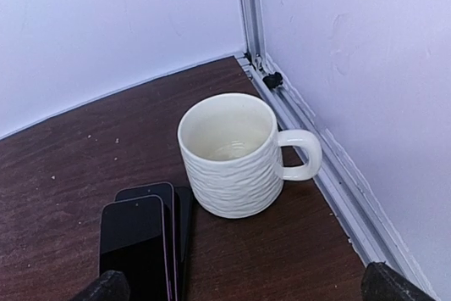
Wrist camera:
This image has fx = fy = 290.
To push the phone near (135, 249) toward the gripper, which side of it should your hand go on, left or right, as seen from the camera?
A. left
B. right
A. left
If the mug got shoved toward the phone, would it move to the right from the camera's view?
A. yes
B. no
B. no
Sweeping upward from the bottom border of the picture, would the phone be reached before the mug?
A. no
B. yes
B. yes
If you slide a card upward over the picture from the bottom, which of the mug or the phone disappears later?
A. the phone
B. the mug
B. the mug
